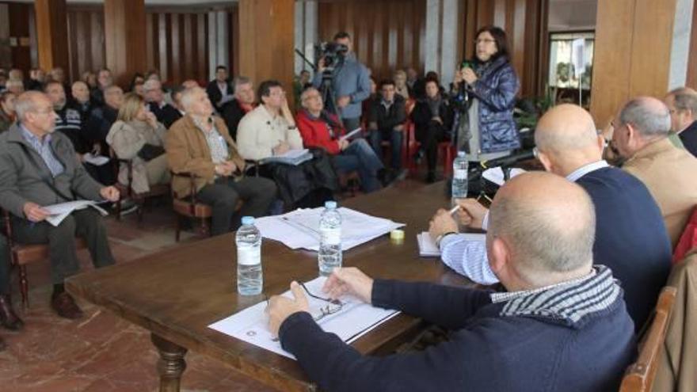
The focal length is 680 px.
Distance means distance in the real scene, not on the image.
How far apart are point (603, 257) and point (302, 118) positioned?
4.19m

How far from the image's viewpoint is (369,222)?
253 centimetres

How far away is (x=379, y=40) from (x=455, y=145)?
8384 mm

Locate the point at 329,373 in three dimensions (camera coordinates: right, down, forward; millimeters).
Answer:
(-37, 342, 1318)

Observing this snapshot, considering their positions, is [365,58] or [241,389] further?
[365,58]

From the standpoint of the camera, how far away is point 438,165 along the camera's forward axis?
849 cm

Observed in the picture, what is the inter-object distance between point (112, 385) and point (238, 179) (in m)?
2.19

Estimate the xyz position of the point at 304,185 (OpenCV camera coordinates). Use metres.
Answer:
(-0.33, -0.08, 5.12)

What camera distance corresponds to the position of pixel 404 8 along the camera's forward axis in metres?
12.8

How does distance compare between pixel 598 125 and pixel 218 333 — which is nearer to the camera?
pixel 218 333

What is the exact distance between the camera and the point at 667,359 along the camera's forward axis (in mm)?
1657

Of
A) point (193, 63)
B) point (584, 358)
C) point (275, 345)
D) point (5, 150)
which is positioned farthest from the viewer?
point (193, 63)

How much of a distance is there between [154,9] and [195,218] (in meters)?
12.1

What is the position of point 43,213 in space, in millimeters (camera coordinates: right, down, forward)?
(-1537, 88, 3438)

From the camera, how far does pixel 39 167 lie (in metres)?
3.72

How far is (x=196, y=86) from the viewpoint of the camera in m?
4.94

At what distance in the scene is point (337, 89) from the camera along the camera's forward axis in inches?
267

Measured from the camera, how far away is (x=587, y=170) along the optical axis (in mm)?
2072

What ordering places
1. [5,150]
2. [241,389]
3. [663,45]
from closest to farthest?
[241,389]
[5,150]
[663,45]

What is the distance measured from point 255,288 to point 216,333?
0.27m

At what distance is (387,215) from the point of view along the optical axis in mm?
2703

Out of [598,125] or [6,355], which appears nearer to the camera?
[6,355]

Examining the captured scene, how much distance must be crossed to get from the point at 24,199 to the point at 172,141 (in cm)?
123
